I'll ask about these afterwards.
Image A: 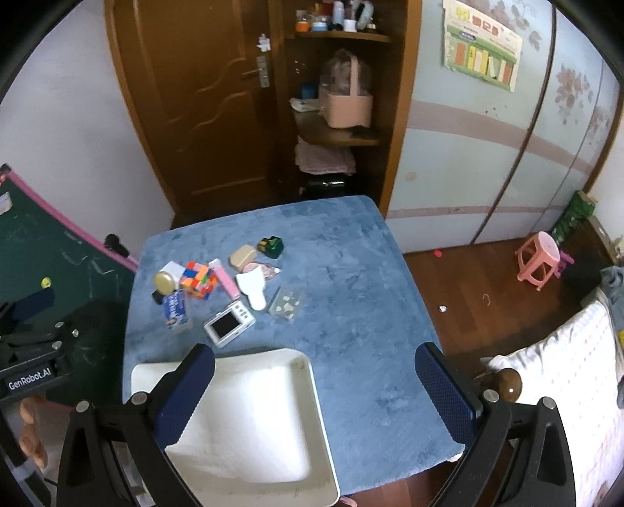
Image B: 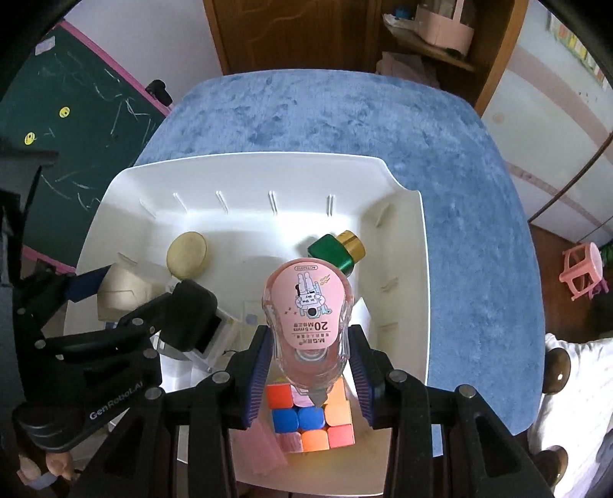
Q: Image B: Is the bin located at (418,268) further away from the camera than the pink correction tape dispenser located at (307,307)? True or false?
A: true
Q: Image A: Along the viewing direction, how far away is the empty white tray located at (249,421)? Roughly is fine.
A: It's roughly 34 cm from the lens.
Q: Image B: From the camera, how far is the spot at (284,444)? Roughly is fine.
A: Depth: 13 cm.
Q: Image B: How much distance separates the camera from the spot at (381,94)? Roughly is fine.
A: Around 33 cm.
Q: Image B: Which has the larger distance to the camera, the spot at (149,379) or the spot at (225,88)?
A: The spot at (225,88) is the farther one.
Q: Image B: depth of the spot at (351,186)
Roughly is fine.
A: 20 cm or so.
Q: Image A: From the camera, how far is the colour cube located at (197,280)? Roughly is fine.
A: Close to 43 cm.
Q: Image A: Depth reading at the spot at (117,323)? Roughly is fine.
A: Depth: 51 cm.
